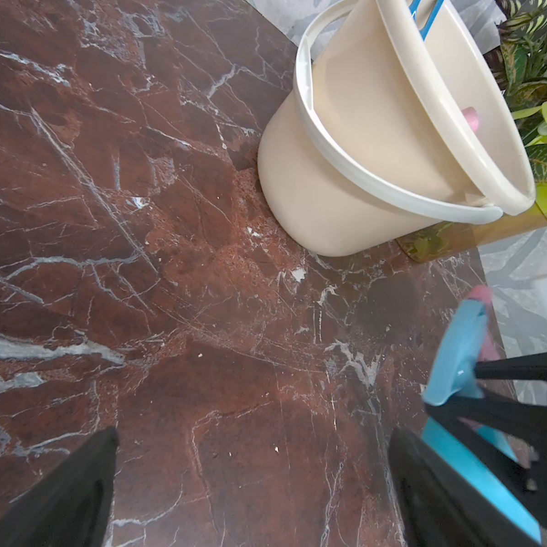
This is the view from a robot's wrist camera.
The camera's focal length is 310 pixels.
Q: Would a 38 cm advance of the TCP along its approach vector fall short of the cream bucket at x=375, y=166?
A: No
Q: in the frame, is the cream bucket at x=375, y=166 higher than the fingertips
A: Yes.
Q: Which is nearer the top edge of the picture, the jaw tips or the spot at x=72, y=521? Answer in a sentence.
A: The jaw tips are nearer the top of the picture than the spot at x=72, y=521.
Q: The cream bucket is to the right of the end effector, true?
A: Yes
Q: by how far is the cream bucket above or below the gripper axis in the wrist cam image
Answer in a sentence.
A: In the wrist view, the vertical jog that puts the tool tip in line with the cream bucket is 5.1 cm up.
